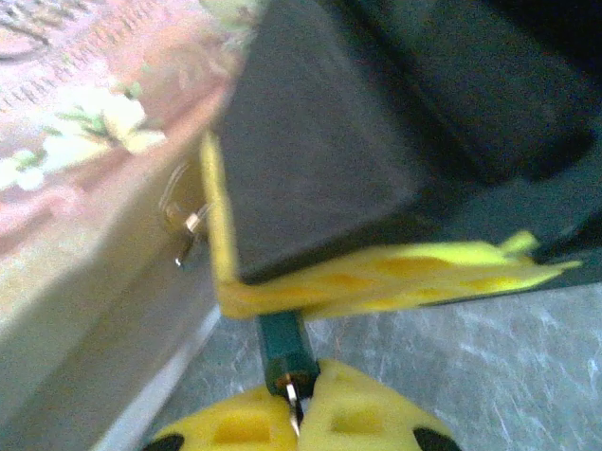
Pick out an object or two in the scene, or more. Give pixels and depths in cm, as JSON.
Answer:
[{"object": "key", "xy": [293, 389], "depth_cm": 7.0}]

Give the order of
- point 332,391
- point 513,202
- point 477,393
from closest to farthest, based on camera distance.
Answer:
point 513,202 < point 332,391 < point 477,393

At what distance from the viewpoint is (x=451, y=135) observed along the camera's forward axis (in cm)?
3.5

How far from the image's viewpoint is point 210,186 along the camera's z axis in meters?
0.064

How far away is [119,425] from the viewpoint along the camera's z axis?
122 millimetres

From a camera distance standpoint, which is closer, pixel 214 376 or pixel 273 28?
pixel 273 28

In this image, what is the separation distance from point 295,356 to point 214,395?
0.055 feet

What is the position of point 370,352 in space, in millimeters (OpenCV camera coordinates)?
(25, 47, 136)

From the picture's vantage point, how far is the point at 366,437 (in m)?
0.059

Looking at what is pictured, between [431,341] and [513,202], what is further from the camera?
[431,341]

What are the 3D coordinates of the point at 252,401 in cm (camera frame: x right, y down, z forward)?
(-0.9, 3.4, 7.2)

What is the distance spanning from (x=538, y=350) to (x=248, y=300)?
125 millimetres

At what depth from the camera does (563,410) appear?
126 millimetres

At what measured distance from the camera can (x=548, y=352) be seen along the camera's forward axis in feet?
0.445

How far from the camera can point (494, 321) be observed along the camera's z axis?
142 mm

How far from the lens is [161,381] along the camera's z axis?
130 millimetres

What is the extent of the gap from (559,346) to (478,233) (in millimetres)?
134
